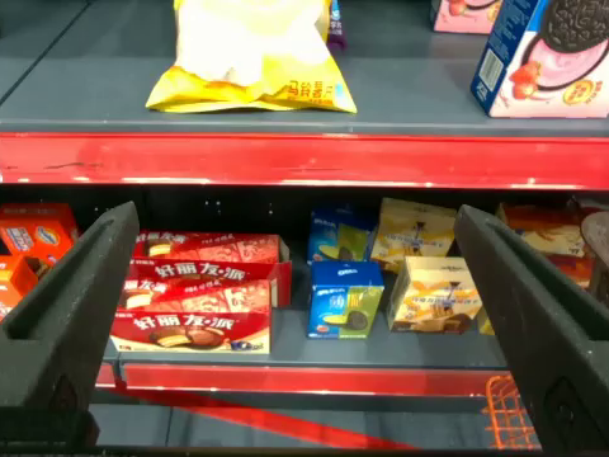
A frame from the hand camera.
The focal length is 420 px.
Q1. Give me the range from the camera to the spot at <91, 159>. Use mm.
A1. Maybe 322 mm.

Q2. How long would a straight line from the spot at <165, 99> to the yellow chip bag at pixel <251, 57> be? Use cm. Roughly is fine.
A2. The distance is about 8 cm.

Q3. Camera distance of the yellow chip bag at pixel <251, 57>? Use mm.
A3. Maybe 306 mm.

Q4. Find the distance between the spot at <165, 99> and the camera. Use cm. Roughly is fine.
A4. About 32 cm from the camera.

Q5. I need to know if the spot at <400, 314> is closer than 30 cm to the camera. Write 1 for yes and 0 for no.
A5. 0

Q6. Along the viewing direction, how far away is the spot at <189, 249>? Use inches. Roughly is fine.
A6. That's 24 in.

